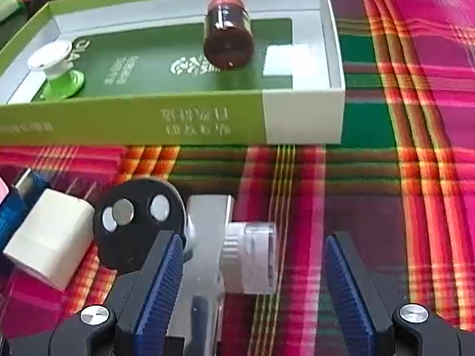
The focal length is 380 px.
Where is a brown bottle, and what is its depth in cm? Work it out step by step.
Position in the image: (230, 46)
Endpoints: (205, 32), (251, 32)
Size in the image = 251 − 205 = 46 px
Actual size ≈ 2.8 cm
Distance from the camera = focal length × actual size / size in the image = 380 × 2.8 / 46 = 23.1 cm
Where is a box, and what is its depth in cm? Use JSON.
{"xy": [151, 105], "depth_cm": 18.1}
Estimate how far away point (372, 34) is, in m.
0.26
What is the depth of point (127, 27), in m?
0.30
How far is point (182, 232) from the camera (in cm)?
14.5
